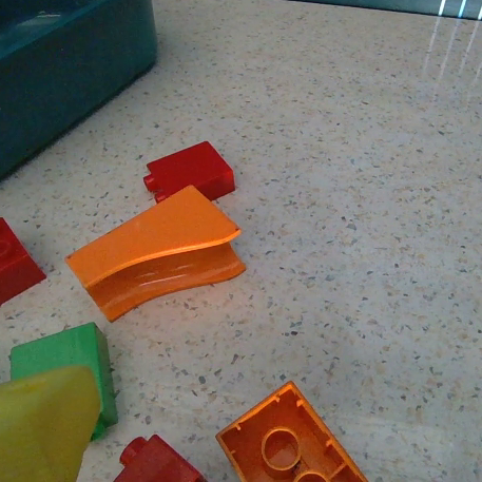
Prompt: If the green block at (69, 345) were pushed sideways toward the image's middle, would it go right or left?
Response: right

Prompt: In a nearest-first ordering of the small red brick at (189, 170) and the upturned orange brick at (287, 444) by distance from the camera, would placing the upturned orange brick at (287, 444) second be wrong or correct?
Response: wrong

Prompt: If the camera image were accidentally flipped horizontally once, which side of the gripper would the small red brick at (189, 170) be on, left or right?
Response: right

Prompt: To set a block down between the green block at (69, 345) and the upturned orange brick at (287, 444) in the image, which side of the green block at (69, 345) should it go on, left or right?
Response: right

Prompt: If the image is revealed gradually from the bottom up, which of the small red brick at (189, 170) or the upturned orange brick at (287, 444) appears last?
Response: the small red brick

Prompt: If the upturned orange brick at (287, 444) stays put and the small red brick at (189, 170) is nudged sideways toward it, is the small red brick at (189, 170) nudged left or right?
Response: right

